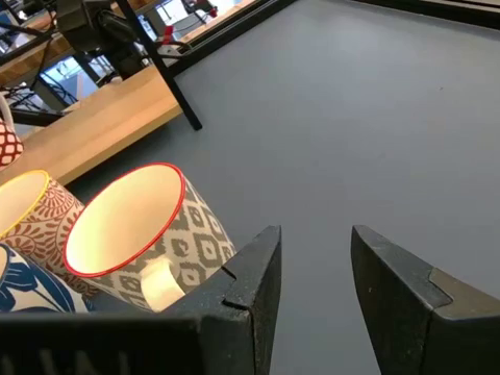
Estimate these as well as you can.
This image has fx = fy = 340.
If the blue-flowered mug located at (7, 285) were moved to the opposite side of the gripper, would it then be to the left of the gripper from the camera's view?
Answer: no
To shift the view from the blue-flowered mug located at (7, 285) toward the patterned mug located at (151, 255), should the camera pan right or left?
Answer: right
